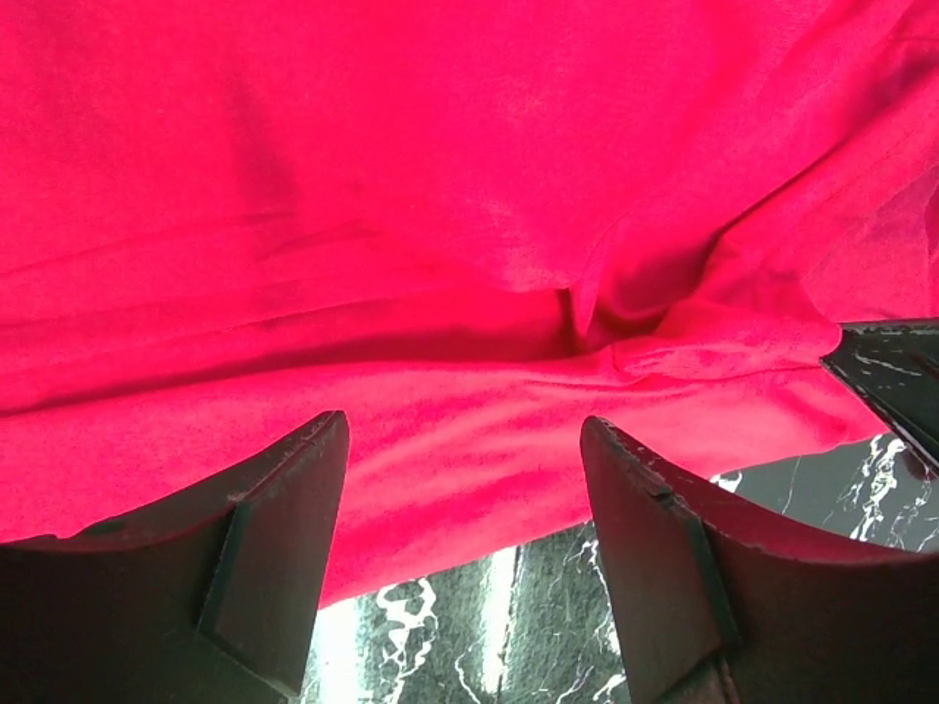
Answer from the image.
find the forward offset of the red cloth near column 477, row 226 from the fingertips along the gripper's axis Approx. 6.8cm.
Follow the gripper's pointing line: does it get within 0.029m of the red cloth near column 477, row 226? Yes.
